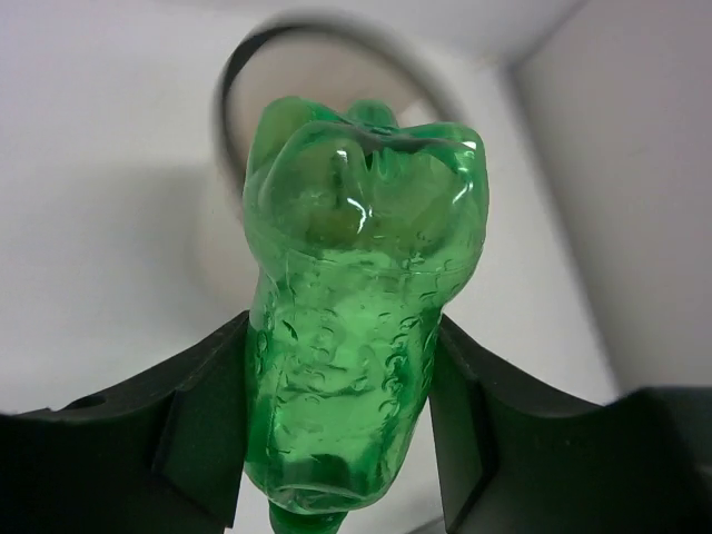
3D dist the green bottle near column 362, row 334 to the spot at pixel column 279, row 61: 27.1 centimetres
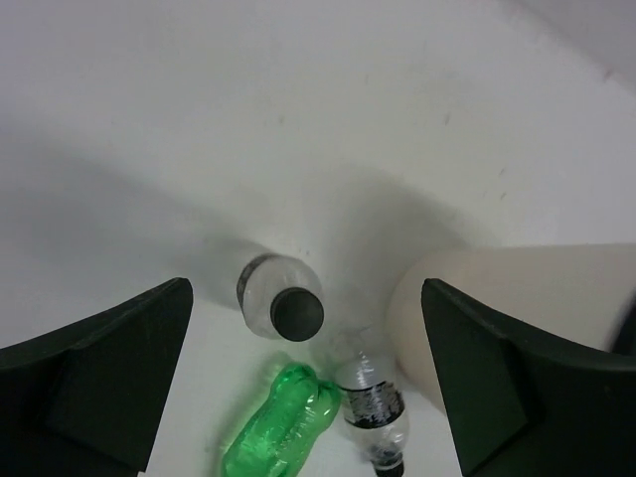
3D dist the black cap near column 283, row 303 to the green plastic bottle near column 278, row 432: 15.0 centimetres
